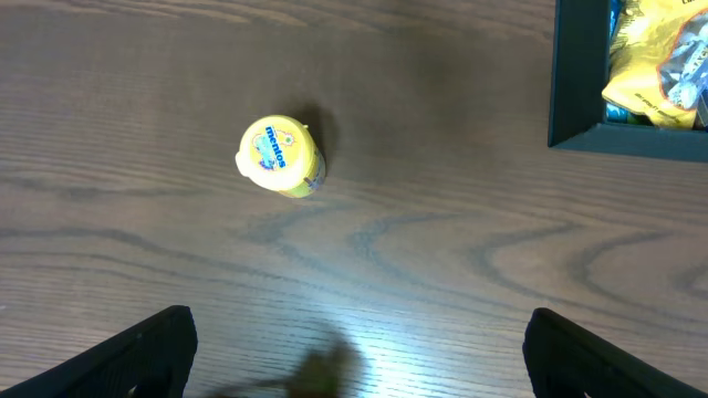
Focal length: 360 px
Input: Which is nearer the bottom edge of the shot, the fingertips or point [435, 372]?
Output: point [435, 372]
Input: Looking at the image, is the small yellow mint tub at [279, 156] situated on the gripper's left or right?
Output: left
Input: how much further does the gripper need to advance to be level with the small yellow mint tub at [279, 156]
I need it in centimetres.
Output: 18 cm
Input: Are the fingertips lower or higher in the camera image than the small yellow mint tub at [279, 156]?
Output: lower
